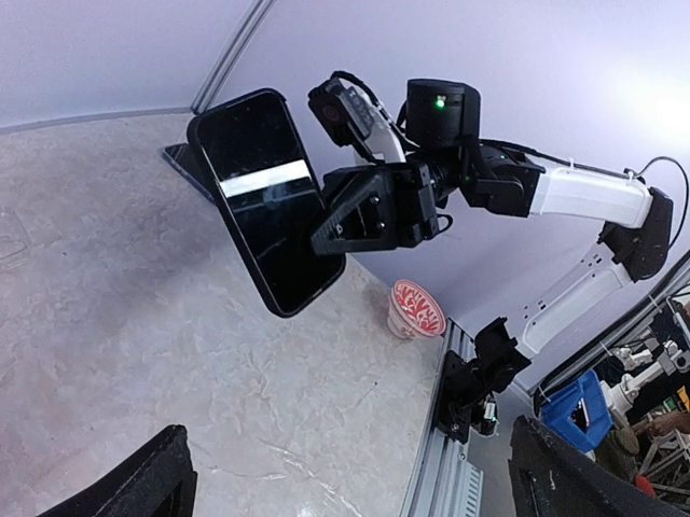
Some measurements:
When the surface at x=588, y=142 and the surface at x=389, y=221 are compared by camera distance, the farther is the surface at x=588, y=142.
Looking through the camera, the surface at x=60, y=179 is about 15.2 in away.
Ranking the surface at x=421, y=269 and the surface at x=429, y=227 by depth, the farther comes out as the surface at x=421, y=269.
